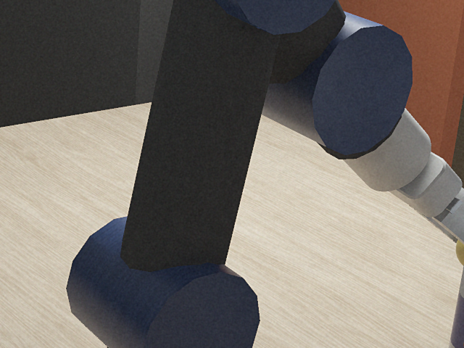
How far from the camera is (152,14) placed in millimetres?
2041

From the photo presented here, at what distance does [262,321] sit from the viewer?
1.104 meters

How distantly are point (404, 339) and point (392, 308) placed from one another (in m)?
0.065

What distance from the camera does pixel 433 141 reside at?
101.04 inches

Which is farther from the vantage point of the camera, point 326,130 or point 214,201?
point 326,130

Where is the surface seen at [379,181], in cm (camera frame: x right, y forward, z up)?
(12.6, 92.3, -0.7)

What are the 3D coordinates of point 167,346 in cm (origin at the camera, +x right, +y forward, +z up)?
(-4.6, 76.7, -12.2)

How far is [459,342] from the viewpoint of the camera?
37.34 inches

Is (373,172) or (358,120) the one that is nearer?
(358,120)

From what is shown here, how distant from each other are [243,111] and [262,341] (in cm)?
37.6

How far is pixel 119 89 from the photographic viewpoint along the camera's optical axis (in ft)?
6.953

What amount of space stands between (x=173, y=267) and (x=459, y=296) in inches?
11.77

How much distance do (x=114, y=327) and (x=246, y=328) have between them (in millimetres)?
99

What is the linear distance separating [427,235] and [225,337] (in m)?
0.598

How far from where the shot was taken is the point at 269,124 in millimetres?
1687

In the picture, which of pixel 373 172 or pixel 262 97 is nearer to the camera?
pixel 262 97

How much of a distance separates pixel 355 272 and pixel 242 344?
0.435 m

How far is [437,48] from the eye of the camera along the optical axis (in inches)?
98.78

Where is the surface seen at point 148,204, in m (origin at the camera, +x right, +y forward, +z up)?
(-0.060, 0.773, -0.022)

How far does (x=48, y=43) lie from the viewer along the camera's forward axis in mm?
2296

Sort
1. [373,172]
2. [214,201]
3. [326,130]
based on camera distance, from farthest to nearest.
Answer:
[373,172], [326,130], [214,201]

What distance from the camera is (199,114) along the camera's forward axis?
0.746 meters

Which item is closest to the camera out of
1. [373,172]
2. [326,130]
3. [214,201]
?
[214,201]
